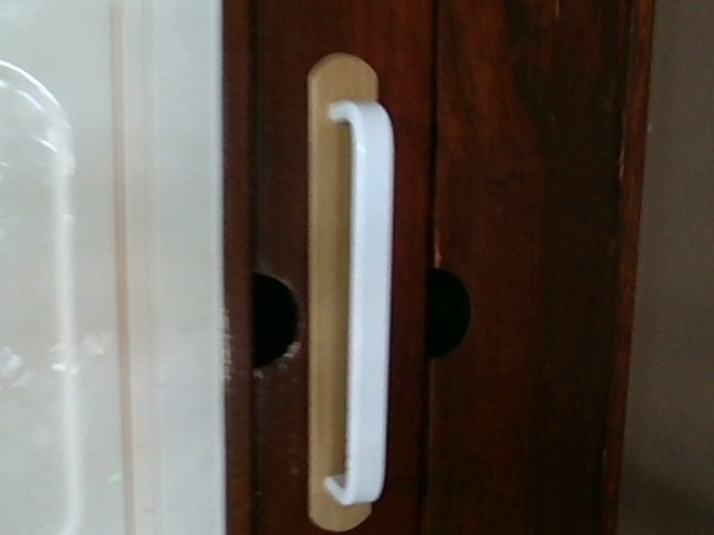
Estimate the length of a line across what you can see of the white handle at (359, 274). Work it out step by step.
Real size ≈ 16.1 cm
Endpoints: (356, 503), (362, 103)
Size in pixels = √((362 - 356)² + (503 - 103)²) = 400 px
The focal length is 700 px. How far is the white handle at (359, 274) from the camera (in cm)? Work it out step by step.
Distance from the camera = focal length · real size / size in pixels = 700 · 16.1 / 400 = 28.2 cm
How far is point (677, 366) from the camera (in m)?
0.314
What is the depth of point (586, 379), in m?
0.345
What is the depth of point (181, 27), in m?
0.273
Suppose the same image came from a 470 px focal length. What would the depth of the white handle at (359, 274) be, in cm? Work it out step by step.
Distance from the camera = focal length · real size / size in pixels = 470 · 16.1 / 400 = 18.9 cm
